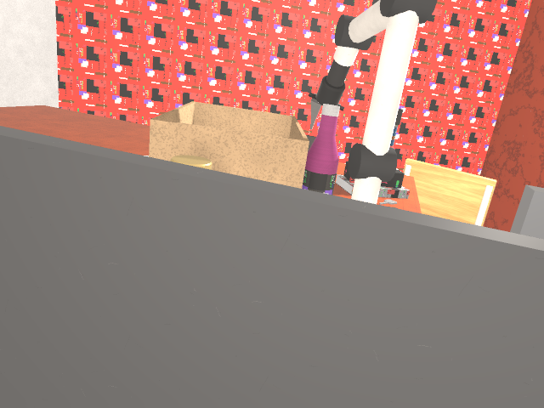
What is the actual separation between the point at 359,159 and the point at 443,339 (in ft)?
1.675

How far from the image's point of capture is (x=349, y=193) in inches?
40.90

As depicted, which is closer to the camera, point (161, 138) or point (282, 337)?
point (282, 337)

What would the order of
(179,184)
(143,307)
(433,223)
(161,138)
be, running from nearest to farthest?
(433,223), (179,184), (143,307), (161,138)

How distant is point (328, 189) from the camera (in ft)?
2.338

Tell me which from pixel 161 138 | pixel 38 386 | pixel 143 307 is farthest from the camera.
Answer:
pixel 161 138

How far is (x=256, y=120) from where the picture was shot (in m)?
1.027

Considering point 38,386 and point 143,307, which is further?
point 38,386

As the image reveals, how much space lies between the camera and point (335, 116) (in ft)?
2.247

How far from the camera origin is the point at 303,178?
27.23 inches

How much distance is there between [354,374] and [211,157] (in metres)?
0.505

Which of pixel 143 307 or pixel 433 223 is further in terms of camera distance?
pixel 143 307

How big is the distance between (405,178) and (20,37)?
168.0 centimetres

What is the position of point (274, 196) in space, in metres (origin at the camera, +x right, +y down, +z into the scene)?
(0.001, -0.004, 0.214)

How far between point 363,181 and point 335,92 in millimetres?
347

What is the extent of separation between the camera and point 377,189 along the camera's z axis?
0.722 m

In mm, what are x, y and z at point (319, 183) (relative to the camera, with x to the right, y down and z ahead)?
(84, -37, 704)

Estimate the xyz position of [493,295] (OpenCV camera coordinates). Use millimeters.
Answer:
(111, 46, 195)

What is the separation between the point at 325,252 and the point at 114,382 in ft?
0.600

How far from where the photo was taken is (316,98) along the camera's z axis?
3.345 feet

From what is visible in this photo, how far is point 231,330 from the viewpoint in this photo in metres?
0.246

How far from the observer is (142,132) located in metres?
1.451

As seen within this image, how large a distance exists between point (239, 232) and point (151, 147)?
493 millimetres
